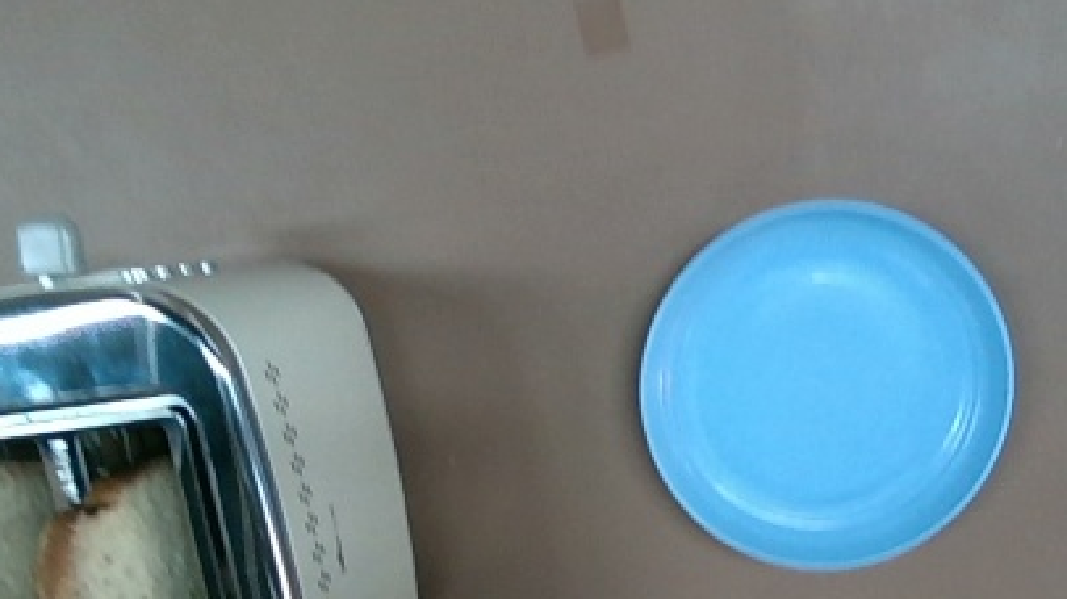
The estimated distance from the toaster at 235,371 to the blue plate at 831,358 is 31 centimetres.
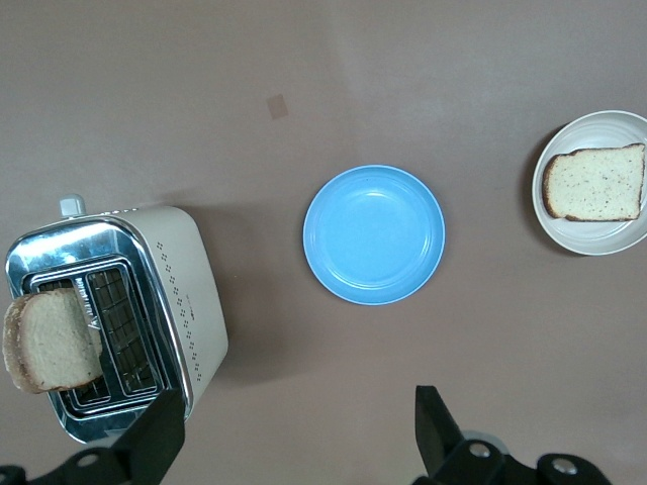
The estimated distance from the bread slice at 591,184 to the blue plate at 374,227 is 31 centimetres.
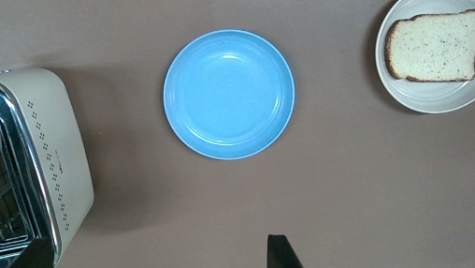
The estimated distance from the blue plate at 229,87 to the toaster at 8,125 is 31 centimetres.
